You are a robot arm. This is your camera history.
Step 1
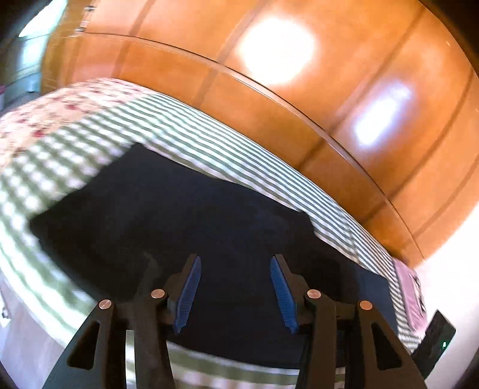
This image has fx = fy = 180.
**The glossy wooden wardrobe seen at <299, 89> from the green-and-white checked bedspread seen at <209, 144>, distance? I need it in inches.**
11.8 in

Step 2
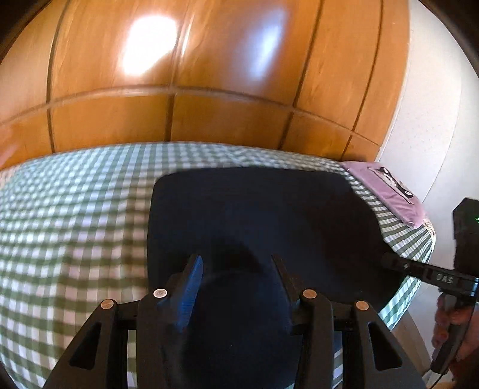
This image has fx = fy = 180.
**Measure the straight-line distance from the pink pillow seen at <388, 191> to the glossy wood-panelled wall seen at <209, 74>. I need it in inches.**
27.4 in

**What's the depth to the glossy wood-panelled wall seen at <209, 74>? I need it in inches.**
14.9 in

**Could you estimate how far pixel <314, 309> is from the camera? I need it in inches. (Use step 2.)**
2.4 in

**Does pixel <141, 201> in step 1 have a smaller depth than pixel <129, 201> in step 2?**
yes

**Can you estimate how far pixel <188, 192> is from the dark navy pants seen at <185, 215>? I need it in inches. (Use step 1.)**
1.4 in

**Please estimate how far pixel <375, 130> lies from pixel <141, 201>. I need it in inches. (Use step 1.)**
24.6 in

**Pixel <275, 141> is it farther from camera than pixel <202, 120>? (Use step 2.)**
yes

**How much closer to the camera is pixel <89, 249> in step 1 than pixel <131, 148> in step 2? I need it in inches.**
9.6 in

